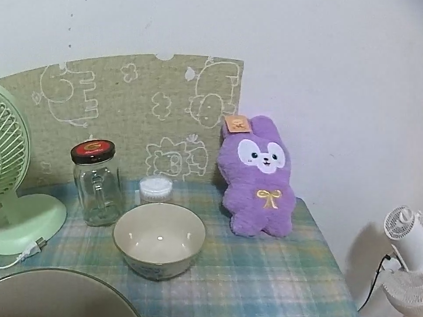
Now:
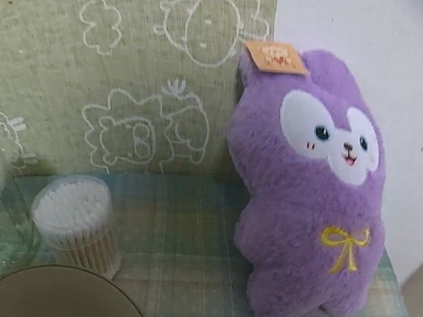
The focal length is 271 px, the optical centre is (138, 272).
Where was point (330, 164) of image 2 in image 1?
[258, 166]
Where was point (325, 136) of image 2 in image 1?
[256, 156]
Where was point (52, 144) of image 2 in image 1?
[126, 162]
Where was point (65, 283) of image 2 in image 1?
[163, 208]
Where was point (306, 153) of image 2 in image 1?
[248, 163]
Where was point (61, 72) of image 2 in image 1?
[139, 126]
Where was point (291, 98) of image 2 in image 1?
[242, 142]
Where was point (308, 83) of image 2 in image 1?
[251, 135]
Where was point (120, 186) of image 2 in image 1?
hidden
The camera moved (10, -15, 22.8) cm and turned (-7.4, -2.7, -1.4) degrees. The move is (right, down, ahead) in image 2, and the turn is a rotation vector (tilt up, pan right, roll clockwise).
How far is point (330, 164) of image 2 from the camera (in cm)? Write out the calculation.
In image 1: (258, 166)
Lens distortion: too large to triangulate
Depth ≈ 12.6 cm
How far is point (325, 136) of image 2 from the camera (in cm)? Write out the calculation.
In image 1: (256, 156)
Lens distortion: too large to triangulate
Depth ≈ 12.4 cm
